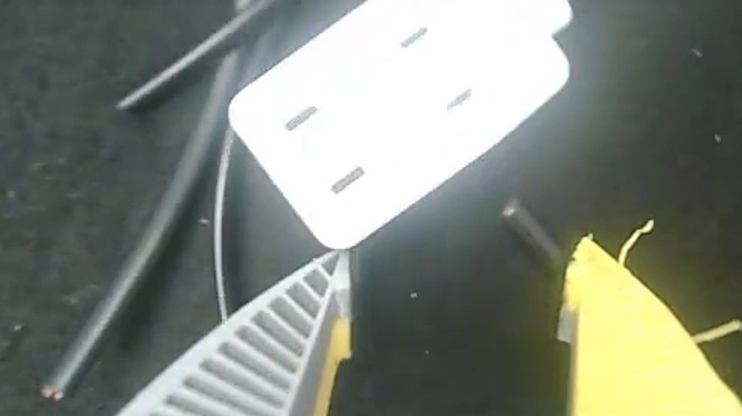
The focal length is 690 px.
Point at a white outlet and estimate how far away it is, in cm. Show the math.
Location: (400, 96)
Endpoints: (358, 7), (470, 162)
Apparent size = sqrt((470 - 358)^2 + (162 - 7)^2) = 191 px
Physical size: about 3.1 cm
Depth = focal length * physical size / apparent size = 690 * 3.1 / 191 = 11.2 cm
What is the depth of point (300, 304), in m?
0.112
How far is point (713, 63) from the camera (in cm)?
13.8
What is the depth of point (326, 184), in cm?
11.0
